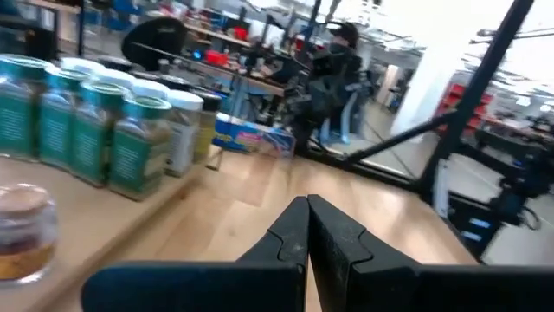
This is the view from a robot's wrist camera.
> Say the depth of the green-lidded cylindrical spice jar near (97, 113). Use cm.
I'd estimate 28.7 cm.
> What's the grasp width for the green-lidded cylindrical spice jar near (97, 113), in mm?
41 mm wide.
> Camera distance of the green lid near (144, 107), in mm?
About 286 mm.
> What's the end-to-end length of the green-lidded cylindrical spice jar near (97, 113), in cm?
Around 10.9 cm long.
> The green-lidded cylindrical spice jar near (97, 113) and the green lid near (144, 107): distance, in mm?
Looks like 50 mm.
